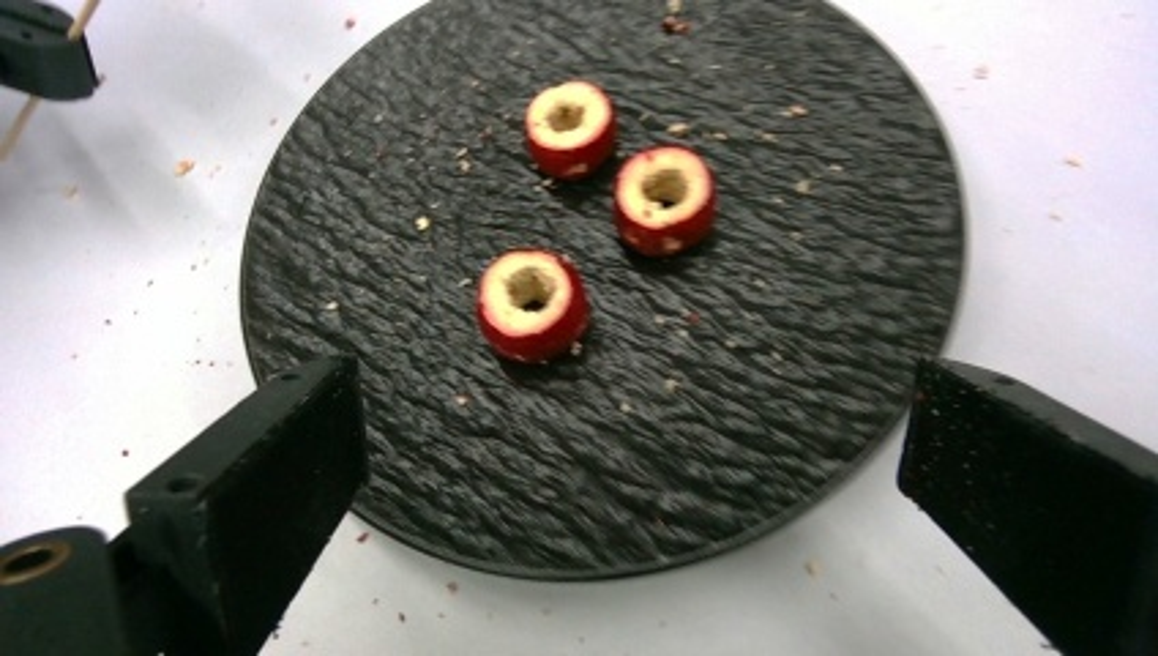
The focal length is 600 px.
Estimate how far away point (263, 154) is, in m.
0.231
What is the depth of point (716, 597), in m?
0.148
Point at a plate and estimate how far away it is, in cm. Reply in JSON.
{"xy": [763, 411], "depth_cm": 14.8}
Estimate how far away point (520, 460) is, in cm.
15.3
